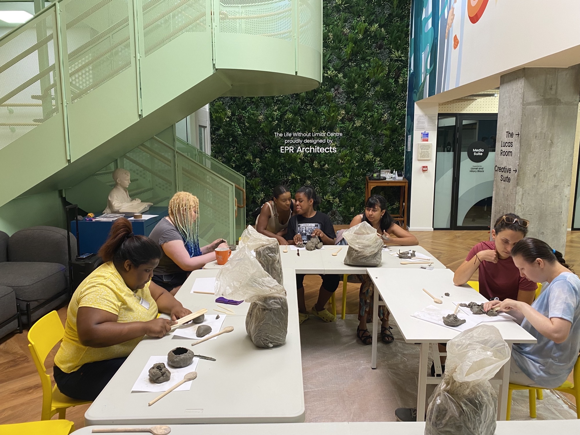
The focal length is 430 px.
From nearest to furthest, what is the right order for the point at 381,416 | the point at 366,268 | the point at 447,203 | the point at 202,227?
1. the point at 381,416
2. the point at 366,268
3. the point at 202,227
4. the point at 447,203

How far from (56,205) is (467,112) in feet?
24.4

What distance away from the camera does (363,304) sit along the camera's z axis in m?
3.88

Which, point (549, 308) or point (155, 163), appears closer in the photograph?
point (549, 308)

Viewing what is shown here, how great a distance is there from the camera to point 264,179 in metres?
9.38

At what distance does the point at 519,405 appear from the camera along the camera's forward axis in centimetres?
286

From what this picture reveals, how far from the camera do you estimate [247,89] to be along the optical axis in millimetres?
6609

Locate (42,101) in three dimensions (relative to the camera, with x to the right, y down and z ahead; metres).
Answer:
(-2.53, -1.19, 4.38)

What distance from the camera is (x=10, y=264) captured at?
14.7 ft

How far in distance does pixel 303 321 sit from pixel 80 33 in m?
3.71

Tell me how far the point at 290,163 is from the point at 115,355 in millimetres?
7499

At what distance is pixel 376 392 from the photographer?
121 inches

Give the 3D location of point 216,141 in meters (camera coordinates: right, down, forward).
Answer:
(-1.59, -1.64, 9.27)

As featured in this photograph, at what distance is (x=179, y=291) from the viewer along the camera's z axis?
9.11 feet

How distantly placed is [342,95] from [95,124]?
19.1 feet

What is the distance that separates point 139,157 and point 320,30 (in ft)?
10.8

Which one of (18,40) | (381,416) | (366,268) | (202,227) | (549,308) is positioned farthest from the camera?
(202,227)

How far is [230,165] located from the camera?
937 cm

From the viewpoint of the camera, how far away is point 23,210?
5102 mm

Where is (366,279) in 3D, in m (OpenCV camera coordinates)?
(0.68, 0.55, 3.80)

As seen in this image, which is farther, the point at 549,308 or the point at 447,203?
the point at 447,203

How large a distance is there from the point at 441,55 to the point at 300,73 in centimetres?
279
